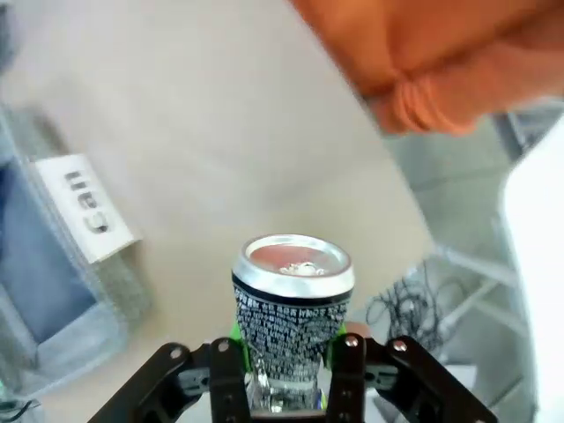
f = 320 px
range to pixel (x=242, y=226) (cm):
32.3
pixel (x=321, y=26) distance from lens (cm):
33.3
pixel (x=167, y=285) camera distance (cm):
31.9
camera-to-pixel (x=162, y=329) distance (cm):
32.3
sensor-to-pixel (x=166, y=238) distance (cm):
31.5
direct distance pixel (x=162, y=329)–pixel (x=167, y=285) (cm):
5.3
